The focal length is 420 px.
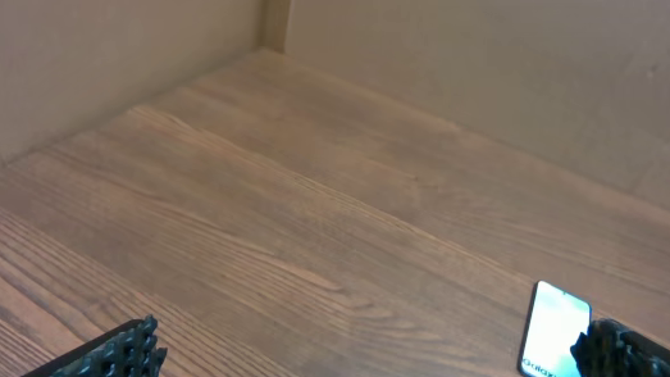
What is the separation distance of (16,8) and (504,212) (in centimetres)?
72.1

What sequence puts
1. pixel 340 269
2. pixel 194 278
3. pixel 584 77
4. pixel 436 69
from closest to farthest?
pixel 194 278 → pixel 340 269 → pixel 584 77 → pixel 436 69

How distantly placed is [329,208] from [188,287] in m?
0.22

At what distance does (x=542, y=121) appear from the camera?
816 mm

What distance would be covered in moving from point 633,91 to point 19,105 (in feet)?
3.18

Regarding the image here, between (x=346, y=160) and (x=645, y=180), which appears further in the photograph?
(x=645, y=180)

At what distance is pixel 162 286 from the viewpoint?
458mm

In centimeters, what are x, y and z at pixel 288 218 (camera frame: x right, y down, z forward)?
(-6.2, 4.1, 57.4)

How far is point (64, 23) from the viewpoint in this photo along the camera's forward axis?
1.867 ft

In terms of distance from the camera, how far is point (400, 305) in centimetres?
49.5

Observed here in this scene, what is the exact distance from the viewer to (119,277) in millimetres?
458

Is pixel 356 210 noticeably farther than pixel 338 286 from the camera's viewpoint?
Yes

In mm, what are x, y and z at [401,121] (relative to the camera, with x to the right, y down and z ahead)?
(138, -138, 852)

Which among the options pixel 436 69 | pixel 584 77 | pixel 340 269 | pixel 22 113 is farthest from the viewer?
pixel 436 69

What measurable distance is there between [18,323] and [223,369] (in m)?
0.20

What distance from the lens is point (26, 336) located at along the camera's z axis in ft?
1.29

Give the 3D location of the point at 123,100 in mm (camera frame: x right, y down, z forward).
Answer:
(-348, -145, 708)

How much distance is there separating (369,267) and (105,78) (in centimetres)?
49.7

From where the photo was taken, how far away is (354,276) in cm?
51.8

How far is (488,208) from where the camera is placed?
0.68m

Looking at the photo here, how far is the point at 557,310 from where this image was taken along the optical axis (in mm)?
524

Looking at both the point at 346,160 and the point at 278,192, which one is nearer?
the point at 278,192

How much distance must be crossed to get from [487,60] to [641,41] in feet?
0.84
